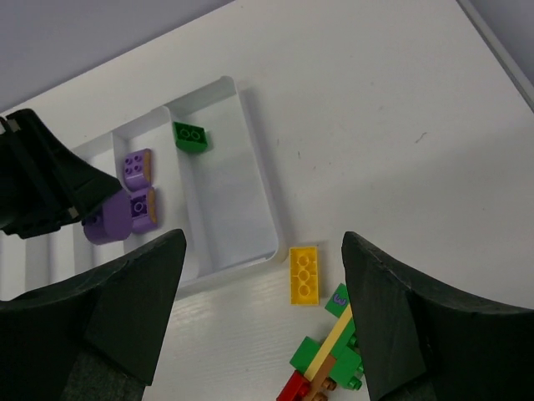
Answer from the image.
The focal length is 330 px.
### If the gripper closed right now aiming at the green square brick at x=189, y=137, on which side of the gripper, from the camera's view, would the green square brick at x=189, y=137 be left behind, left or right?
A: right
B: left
B: left

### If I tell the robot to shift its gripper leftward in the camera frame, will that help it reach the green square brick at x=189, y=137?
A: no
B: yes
B: yes

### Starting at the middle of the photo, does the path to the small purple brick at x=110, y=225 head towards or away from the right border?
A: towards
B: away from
B: away from

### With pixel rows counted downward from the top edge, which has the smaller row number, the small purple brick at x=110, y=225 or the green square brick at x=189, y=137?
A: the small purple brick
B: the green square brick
B: the green square brick

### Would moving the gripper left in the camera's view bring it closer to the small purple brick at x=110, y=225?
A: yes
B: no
A: yes

